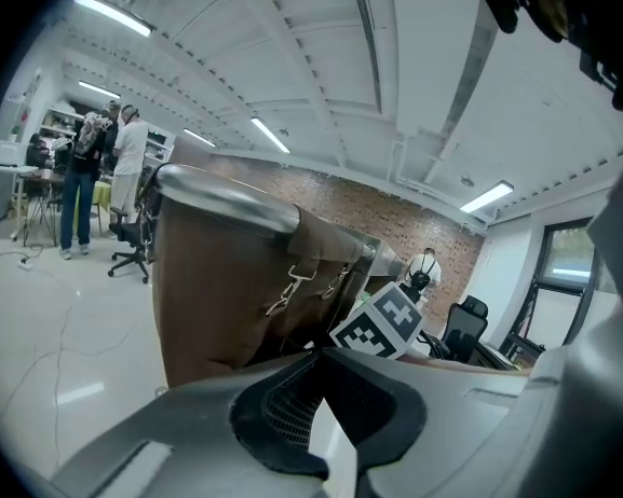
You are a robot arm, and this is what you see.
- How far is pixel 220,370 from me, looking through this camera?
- It's 13.7cm away.
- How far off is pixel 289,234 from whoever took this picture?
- I'd say 12.2cm.
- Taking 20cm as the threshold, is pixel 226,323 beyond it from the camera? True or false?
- False
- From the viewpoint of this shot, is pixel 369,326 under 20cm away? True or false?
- True
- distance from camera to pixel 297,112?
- Pixel 297,112 sits about 241.2cm away.
